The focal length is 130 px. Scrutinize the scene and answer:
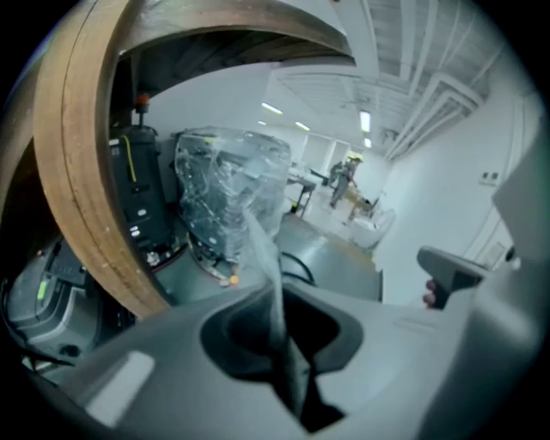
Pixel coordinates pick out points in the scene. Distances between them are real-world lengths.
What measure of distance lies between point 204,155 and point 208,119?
127.6 cm

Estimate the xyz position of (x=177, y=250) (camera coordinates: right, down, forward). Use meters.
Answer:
(-0.846, 0.266, 0.945)

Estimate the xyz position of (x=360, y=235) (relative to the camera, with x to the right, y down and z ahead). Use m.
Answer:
(1.733, 0.329, 2.354)

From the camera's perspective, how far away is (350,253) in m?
1.79

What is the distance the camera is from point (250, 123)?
1.73 metres

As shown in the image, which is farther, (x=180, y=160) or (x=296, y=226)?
(x=296, y=226)

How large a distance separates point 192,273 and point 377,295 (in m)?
1.92

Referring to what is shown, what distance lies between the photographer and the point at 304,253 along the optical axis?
1481 mm

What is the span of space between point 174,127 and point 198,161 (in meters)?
1.08

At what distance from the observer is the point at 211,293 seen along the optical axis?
2.756 ft

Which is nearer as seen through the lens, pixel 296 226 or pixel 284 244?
pixel 284 244

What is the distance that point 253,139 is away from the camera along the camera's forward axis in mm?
544

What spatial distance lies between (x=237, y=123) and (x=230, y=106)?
266 mm

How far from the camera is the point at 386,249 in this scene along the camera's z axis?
1652mm

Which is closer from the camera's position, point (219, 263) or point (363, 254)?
point (219, 263)

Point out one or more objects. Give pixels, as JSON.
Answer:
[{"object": "dust bag", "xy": [263, 257]}]

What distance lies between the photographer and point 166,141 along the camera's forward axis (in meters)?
1.04

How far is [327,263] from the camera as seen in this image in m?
1.46
